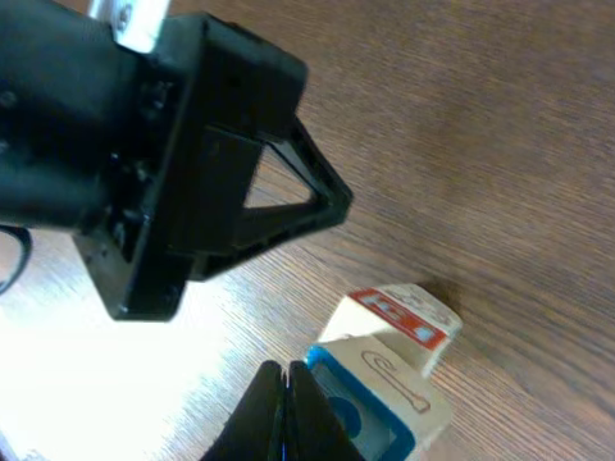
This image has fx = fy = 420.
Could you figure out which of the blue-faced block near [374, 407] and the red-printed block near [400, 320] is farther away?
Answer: the red-printed block
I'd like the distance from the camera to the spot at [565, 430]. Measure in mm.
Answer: around 175 millimeters
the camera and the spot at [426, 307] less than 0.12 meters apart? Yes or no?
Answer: no
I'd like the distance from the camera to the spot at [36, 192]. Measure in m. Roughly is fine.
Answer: around 0.09 meters
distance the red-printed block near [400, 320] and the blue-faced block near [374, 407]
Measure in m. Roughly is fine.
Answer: around 0.04 meters
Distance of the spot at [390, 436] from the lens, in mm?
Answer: around 94 millimeters
